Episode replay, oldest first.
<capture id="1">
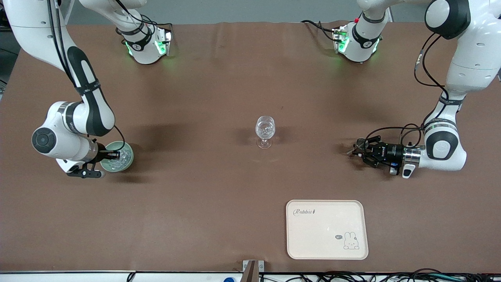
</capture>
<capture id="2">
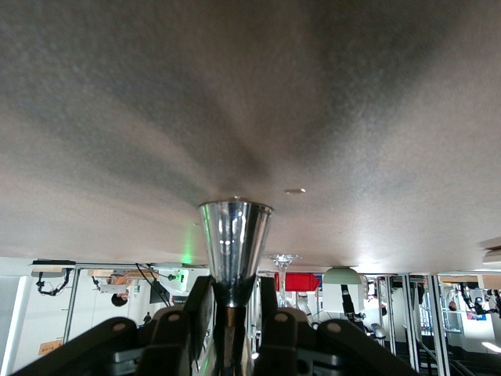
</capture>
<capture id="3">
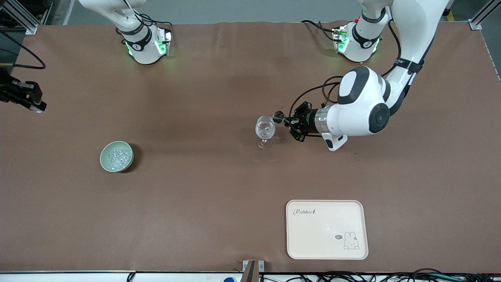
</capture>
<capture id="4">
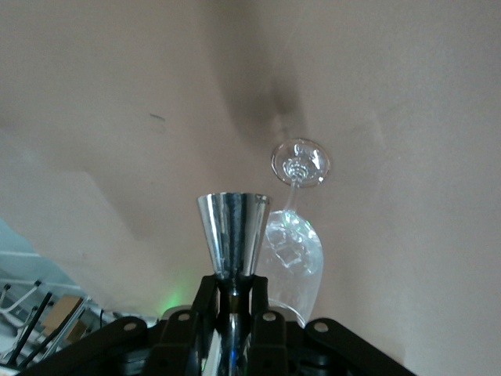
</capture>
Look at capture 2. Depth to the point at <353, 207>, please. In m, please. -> Looks like 0.153 meters.
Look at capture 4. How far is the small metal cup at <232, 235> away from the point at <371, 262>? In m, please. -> About 0.361 meters.
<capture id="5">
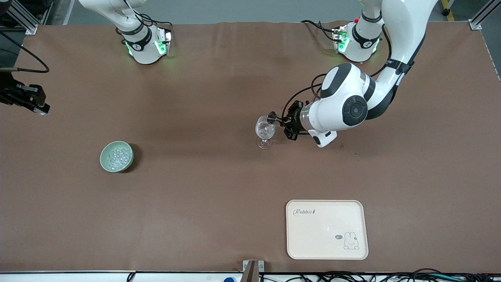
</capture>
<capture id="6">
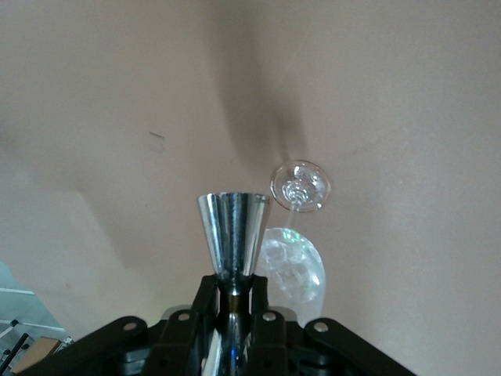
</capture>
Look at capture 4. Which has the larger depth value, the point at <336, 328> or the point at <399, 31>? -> It's the point at <399, 31>.
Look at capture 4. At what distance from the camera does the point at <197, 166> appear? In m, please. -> That's 0.409 meters.
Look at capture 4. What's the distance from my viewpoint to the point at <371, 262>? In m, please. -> That's 0.447 meters.
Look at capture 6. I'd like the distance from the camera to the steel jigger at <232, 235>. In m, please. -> Its depth is about 0.147 meters.
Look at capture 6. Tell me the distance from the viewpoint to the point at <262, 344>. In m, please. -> Around 0.095 meters.
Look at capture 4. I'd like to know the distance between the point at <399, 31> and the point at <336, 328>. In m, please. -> That's roughly 0.248 meters.
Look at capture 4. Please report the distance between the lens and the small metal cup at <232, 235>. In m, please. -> The small metal cup at <232, 235> sits about 0.148 meters away.
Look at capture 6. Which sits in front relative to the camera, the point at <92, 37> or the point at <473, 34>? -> The nearer one is the point at <473, 34>.
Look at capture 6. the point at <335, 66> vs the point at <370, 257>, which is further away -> The more distant is the point at <370, 257>.
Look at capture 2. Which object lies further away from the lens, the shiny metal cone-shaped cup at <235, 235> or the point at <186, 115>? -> My answer is the shiny metal cone-shaped cup at <235, 235>.
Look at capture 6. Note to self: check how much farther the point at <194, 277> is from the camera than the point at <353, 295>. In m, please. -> The point at <194, 277> is 0.076 meters farther back.
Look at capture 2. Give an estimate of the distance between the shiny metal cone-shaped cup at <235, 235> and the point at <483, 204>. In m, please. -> Best guess: 0.119 meters.
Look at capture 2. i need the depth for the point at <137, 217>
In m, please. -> Maybe 0.188 meters.
